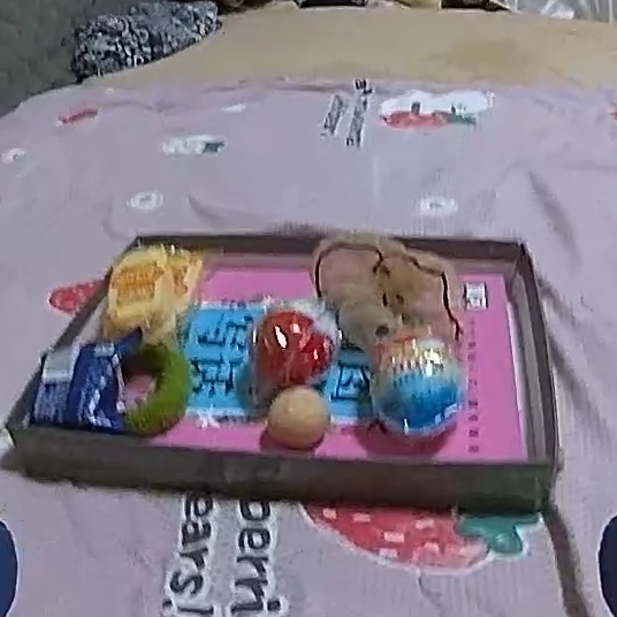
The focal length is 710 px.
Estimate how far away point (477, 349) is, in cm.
45.0
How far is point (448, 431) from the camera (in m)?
0.389
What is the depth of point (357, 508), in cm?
35.5
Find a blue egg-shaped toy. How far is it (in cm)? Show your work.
Pixel: (418, 382)
Edges: (419, 336), (419, 439)
Span in pixels = 439 − 336 = 103 px
Actual span ≈ 5.5 cm
Distance from the camera = focal length × actual span ÷ span in pixels = 710 × 5.5 ÷ 103 = 37.9 cm
